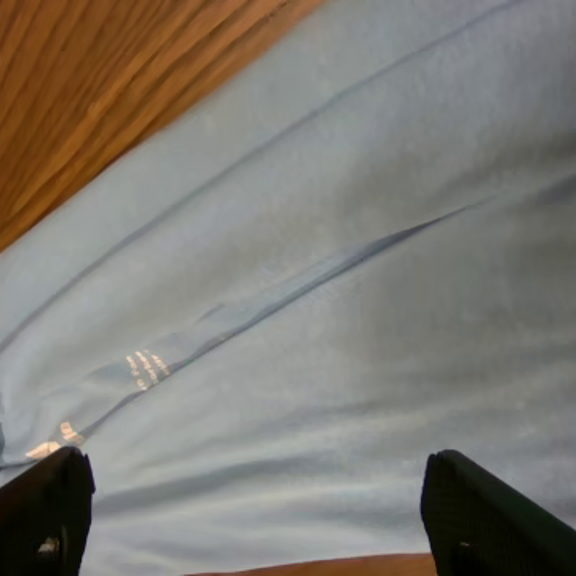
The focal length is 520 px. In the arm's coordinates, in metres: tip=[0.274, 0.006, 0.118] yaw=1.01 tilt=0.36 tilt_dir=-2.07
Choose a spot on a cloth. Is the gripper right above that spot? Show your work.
Cloth: at (423, 256)
Going straight down, the gripper lands at: (373, 243)
Offset right in the picture ≈ 0.019 m
Offset up in the picture ≈ -0.002 m
Picture right, in the arm's axes = (cos(yaw), sin(yaw)) = (cos(1.01), sin(1.01)) = (0.532, 0.847)
Picture up, in the arm's axes = (-sin(yaw), cos(yaw)) = (-0.847, 0.532)
Move = offset right × picture right + offset up × picture up = 0.019 × (0.532, 0.847) + (-0.002) × (-0.847, 0.532) = (0.012, 0.015) m
Goal = tip + move = (0.274, 0.006) + (0.012, 0.015) = (0.286, 0.021) m
Distance to move = √(0.012² + 0.015²) = 0.019 m
Lined up (within 0.02 m)? 0.019 < 0.02, so yes
